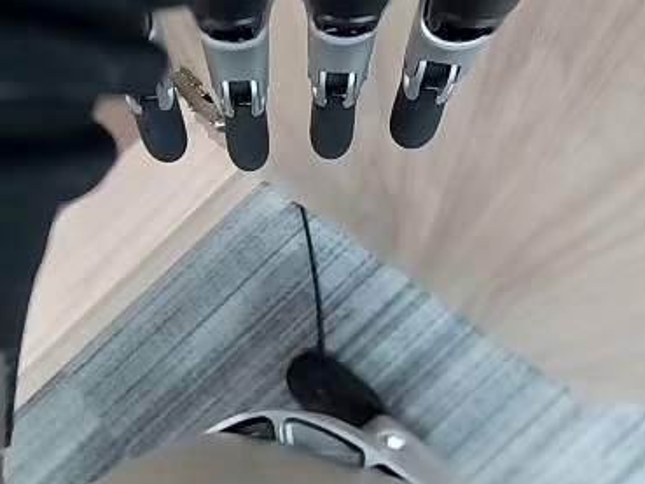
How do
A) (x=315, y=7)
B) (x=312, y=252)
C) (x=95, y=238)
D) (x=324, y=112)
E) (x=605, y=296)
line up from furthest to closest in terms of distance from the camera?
(x=312, y=252) → (x=95, y=238) → (x=605, y=296) → (x=324, y=112) → (x=315, y=7)

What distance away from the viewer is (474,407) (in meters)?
0.622

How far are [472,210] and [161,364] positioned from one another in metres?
0.423

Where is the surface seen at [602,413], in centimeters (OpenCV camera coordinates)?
(28.7, 18.1, 62.2)

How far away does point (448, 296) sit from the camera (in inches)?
22.96

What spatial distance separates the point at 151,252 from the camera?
0.577 m

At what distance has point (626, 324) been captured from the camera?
36.9 cm

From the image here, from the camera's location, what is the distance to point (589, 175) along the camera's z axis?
0.852 feet

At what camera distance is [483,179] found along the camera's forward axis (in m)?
0.318

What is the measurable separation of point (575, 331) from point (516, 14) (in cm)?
29.5

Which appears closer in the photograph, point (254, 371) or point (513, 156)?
point (513, 156)

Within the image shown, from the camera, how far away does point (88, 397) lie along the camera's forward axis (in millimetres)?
618

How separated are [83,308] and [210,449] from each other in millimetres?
455

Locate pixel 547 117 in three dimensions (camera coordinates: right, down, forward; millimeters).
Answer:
(88, -49, 243)

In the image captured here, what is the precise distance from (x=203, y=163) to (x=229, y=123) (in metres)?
0.457

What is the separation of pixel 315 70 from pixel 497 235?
0.259 metres

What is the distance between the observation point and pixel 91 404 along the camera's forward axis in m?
0.616

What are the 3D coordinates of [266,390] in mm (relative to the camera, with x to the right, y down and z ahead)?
(-64, 173, 624)

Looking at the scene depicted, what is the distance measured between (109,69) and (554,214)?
28.1cm

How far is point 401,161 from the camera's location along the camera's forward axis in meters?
0.369

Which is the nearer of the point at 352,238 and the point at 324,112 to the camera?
the point at 324,112

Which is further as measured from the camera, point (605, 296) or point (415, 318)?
point (415, 318)

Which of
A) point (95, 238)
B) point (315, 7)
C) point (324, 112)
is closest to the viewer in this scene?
point (315, 7)
